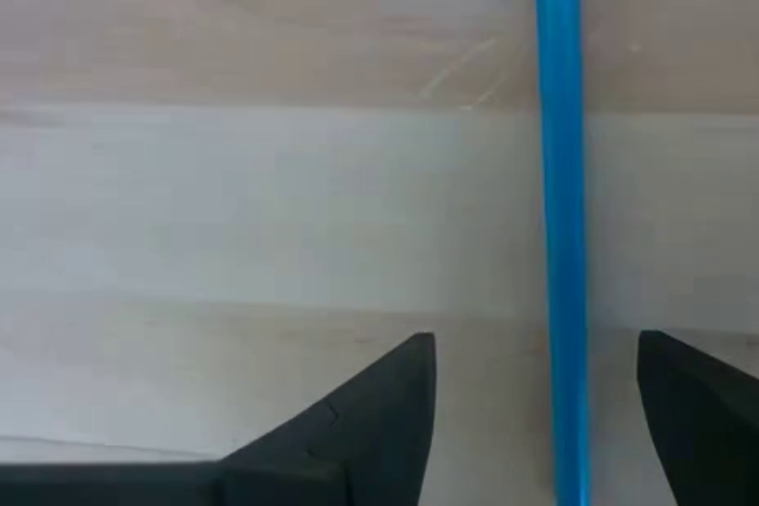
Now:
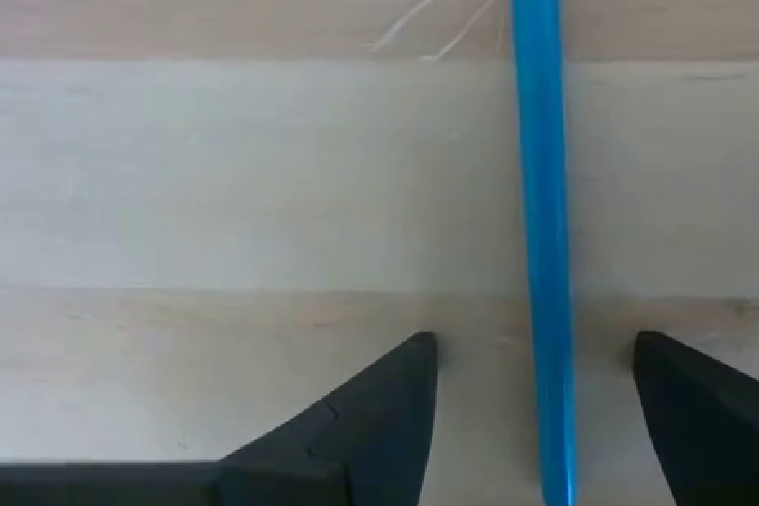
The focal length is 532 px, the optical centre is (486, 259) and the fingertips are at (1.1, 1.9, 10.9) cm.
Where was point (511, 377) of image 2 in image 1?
[531, 395]
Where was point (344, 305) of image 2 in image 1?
[382, 323]
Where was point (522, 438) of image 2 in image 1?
[540, 454]
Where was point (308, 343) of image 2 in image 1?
[345, 355]
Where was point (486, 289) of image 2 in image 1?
[510, 312]
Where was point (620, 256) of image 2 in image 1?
[636, 288]
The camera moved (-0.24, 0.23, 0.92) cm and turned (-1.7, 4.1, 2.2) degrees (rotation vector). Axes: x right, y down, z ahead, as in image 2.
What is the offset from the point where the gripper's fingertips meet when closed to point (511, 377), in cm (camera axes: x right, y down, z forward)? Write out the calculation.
Match in image 1: (531, 395)
Lens distortion: small, but the parallax is too slight for a reliable depth
Depth by eye: about 10.6 cm
Right of the camera = (x - centre x) * depth / focal length = (511 - 486) * 10.6 / 532 = 0.5 cm
Down from the camera = (y - centre y) * depth / focal length = (377 - 259) * 10.6 / 532 = 2.4 cm
Offset = (right, down, depth) - fingertips = (0.5, 2.4, 10.6) - (1.1, 1.9, 10.9) = (-0.6, 0.5, -0.3) cm
If I closed now, would that point be between the fingertips? yes
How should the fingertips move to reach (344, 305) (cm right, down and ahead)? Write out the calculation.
Match in image 1: (382, 323)
Lens distortion: small
Without the rotation = (382, 323) rotated by (1.7, -4.1, -2.2) degrees = (345, 313)
Disparity in y = 313 - 305 = 8 px, too small to triangulate
Depth by eye: about 10.1 cm
Right of the camera = (x - centre x) * depth / focal length = (344 - 486) * 10.1 / 532 = -2.7 cm
Down from the camera = (y - centre y) * depth / focal length = (305 - 259) * 10.1 / 532 = 0.9 cm
Offset = (right, down, depth) - fingertips = (-2.7, 0.9, 10.1) - (1.1, 1.9, 10.9) = (-3.8, -1.0, -0.8) cm
If I closed now, would that point be between the fingertips? maybe
